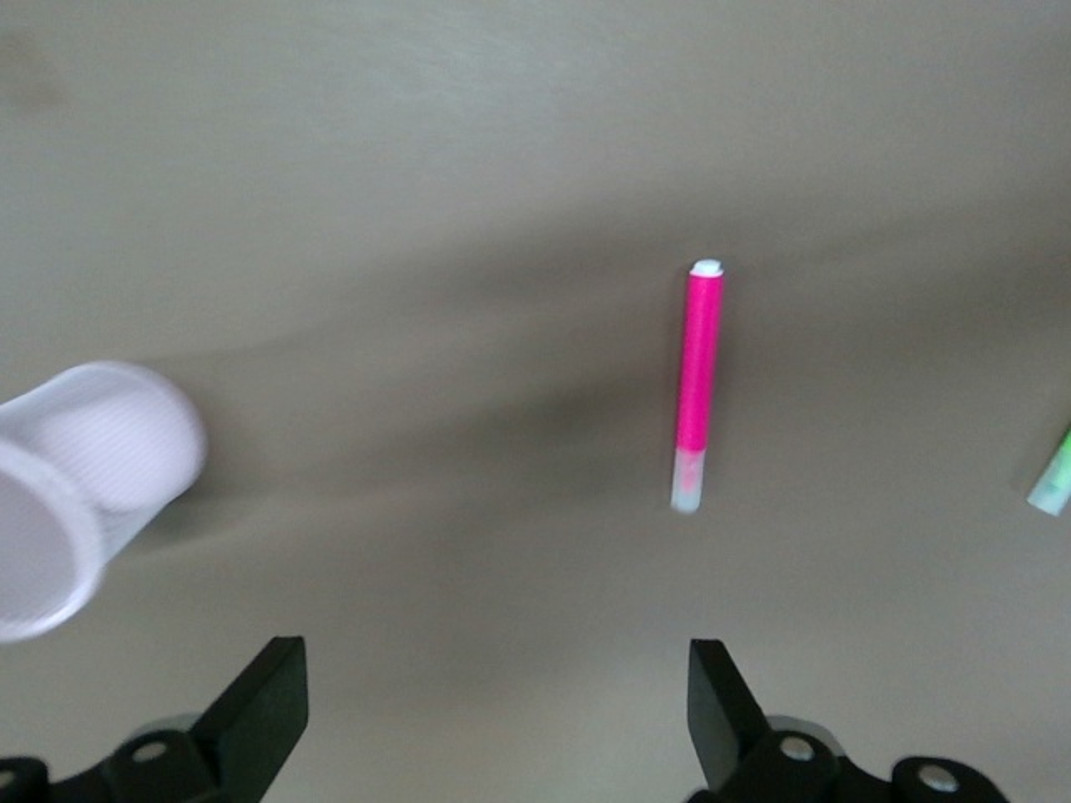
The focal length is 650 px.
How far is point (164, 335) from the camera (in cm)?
31.3
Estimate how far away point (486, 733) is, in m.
0.420
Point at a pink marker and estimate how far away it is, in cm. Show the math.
Position in the image: (700, 385)
Edges: (685, 513), (707, 259)
Span in the image = sqrt((707 - 685)**2 + (513 - 259)**2) = 255 px
Physical span ~ 13.7 cm
Depth = focal length * physical span / span in the image = 650 * 13.7 / 255 = 34.9 cm
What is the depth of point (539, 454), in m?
0.345
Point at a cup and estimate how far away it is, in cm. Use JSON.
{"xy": [84, 494], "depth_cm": 25.3}
